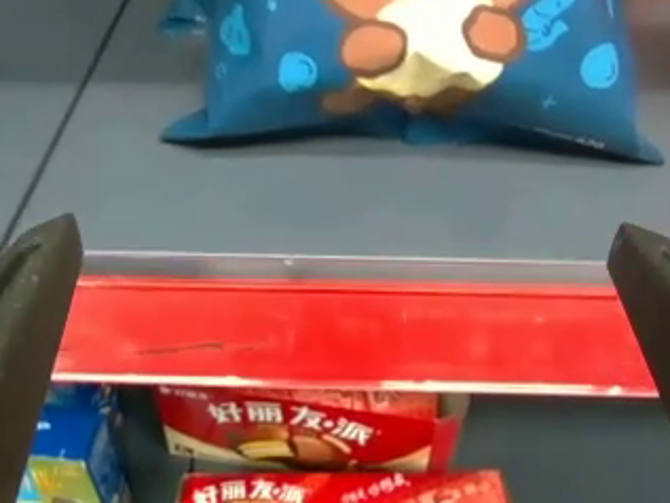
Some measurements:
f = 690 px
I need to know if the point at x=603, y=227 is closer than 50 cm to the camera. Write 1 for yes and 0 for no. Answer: 1
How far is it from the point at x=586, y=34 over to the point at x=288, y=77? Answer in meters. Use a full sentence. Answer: The estimated distance from the point at x=288, y=77 to the point at x=586, y=34 is 0.103 m.
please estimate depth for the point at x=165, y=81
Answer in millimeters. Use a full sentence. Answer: The estimated depth of the point at x=165, y=81 from the camera is 329 mm.
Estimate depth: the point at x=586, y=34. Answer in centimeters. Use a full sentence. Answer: The z-distance from the camera to the point at x=586, y=34 is 24.0 cm.
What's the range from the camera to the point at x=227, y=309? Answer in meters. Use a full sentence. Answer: The range from the camera to the point at x=227, y=309 is 0.233 m.
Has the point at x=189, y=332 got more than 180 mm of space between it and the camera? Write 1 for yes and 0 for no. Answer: 1
